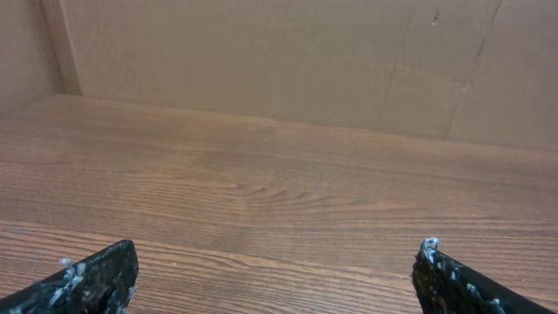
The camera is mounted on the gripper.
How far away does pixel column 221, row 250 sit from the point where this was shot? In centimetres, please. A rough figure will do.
roughly 30 cm

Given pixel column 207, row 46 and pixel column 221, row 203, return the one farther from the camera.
pixel column 207, row 46

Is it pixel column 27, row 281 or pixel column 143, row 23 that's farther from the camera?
pixel column 143, row 23

